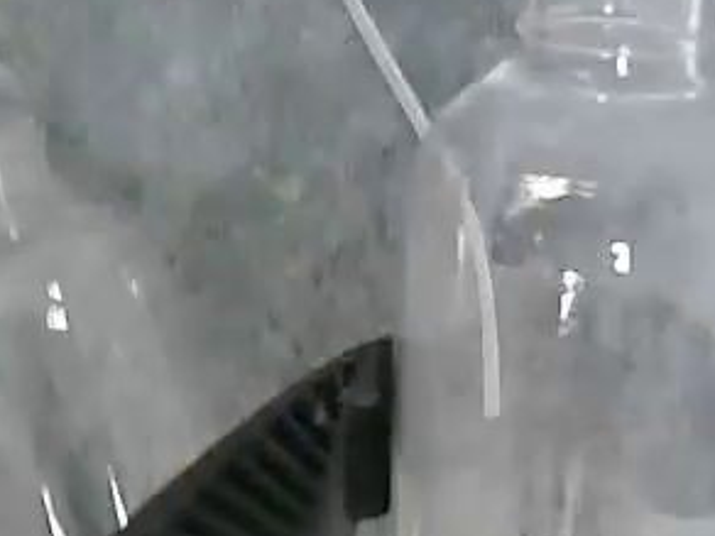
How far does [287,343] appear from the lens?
207 mm

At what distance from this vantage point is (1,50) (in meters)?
0.20

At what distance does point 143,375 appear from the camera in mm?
198

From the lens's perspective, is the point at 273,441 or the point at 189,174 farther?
the point at 189,174

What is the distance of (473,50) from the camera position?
226 millimetres

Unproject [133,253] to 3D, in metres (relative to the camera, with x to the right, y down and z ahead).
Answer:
(-0.038, -0.003, 0.199)

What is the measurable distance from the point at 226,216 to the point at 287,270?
0.58 inches

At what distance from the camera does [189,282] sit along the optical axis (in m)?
0.20

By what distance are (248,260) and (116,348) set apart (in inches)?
1.04

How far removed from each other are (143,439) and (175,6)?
0.08 metres

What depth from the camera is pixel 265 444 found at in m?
0.12

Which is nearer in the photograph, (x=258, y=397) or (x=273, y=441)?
(x=273, y=441)

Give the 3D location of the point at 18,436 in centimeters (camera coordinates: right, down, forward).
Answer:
(-5.3, 2.6, 19.1)

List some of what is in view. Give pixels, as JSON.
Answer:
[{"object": "held bottle", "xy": [593, 187]}]

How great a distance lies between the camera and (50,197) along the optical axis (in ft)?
0.64

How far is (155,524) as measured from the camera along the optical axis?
103 mm

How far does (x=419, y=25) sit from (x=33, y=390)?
9.8 centimetres
